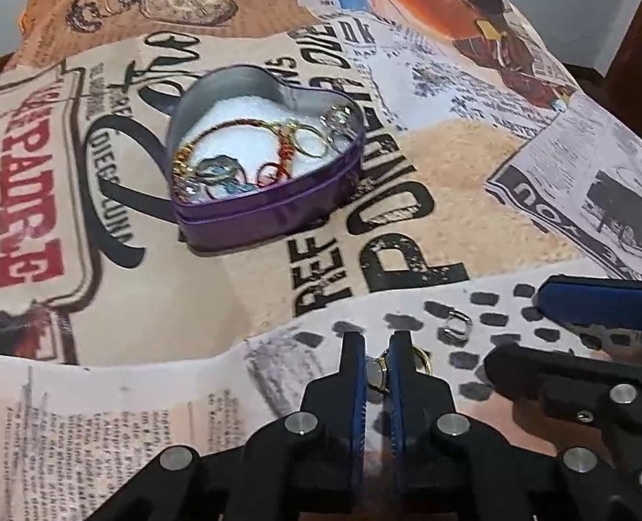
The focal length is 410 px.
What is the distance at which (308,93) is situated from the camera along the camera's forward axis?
0.20 m

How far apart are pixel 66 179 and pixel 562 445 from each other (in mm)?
261

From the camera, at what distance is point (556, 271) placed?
0.15m

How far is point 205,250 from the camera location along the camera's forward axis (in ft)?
0.61

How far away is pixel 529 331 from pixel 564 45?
208.4cm

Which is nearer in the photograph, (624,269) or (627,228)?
(624,269)

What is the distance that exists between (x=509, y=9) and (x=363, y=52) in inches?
16.25

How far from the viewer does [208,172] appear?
182 mm

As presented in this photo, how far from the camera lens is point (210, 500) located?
67 millimetres

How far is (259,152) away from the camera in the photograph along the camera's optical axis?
189 mm

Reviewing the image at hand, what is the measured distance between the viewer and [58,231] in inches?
7.01

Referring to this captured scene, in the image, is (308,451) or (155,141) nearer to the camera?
(308,451)

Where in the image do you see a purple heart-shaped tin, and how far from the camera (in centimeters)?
[273,213], 18.0 centimeters

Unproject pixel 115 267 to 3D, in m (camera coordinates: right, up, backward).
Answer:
(-0.098, -0.004, -0.175)

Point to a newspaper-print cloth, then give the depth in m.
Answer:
(511, 160), 0.207 m

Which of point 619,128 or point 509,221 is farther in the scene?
point 619,128

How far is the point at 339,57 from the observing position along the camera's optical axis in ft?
0.97

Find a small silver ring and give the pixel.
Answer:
(455,327)

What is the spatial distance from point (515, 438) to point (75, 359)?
167mm

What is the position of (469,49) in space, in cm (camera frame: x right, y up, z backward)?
(19.0, 28.3, -46.3)
